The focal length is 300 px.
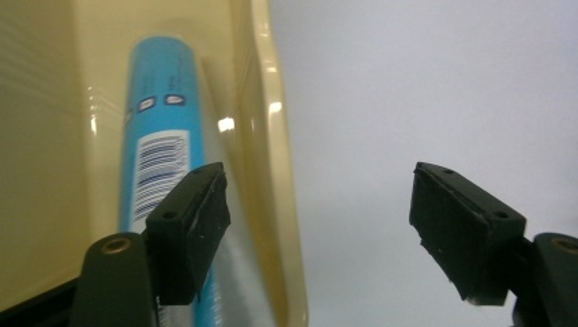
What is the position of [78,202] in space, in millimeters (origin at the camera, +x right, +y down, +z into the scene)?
(-181, 34, 253)

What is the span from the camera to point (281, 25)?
0.982 ft

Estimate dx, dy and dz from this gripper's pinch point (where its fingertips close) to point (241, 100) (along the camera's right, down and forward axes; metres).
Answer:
(-0.053, -0.065, 0.163)

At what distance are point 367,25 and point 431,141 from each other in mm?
146

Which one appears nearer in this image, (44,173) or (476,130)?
(44,173)

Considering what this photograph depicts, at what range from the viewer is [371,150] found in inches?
12.39

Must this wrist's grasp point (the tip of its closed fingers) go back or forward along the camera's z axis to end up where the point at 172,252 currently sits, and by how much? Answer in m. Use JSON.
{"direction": "back", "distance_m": 0.045}

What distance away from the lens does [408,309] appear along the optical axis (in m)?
0.32

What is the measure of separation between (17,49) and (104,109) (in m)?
0.07

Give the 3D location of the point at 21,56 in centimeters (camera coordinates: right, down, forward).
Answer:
(-18.8, -7.5, 20.6)

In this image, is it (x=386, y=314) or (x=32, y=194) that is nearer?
(x=32, y=194)

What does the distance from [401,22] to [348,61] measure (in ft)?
0.27

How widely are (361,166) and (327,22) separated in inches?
6.15

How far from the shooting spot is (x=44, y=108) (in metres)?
0.22

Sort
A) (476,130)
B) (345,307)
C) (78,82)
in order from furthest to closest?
(476,130), (345,307), (78,82)

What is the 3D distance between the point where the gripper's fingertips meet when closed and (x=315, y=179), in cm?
19.0

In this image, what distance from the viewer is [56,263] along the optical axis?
226 mm

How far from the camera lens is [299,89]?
30.1 centimetres

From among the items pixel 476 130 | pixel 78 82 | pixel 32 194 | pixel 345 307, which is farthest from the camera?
pixel 476 130

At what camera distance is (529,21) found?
0.36m

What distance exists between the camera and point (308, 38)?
0.998 ft

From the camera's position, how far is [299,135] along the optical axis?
0.30m

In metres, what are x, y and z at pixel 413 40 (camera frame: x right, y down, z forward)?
(0.141, -0.138, 0.328)

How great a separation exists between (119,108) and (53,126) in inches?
2.09

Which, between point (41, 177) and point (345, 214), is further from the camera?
point (345, 214)

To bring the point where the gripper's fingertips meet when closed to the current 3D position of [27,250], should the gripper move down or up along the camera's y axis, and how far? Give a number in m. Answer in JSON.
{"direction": "down", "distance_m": 0.054}

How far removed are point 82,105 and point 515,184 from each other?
0.47 m
